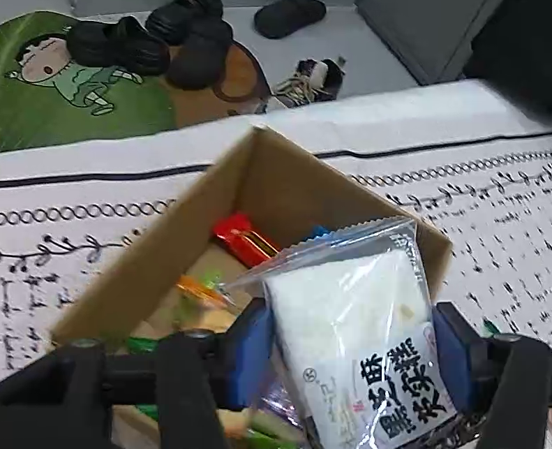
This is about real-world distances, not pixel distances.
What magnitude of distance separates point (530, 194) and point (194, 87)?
852mm

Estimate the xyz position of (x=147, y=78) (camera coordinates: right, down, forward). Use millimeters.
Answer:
(-301, -327, 1137)

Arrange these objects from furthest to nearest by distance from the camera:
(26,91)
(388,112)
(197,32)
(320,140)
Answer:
(197,32) > (26,91) > (388,112) > (320,140)

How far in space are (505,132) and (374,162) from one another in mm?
193

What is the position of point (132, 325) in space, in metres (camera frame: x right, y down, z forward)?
(-0.088, 0.061, 0.303)

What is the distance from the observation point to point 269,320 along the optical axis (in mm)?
133

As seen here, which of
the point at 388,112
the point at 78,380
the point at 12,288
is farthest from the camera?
the point at 388,112

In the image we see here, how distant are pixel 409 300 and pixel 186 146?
12.93 inches

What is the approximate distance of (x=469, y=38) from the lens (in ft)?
4.095

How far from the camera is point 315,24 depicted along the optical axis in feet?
4.916

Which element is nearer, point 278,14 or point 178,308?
point 178,308

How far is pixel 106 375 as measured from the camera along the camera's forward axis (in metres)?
0.093

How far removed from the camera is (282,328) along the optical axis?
0.437 ft

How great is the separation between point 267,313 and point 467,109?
50.8 cm

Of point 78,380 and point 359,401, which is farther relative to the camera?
point 359,401

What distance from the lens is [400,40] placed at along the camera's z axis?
1.476m

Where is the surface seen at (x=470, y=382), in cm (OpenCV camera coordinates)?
(3.8, 3.3, 9.6)

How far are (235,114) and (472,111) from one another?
2.207ft

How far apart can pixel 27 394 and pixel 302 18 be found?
149.3cm

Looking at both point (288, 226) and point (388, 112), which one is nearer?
point (288, 226)

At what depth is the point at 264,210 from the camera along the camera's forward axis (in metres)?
0.372

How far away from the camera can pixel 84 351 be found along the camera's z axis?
97 mm

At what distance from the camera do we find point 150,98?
1.102 metres
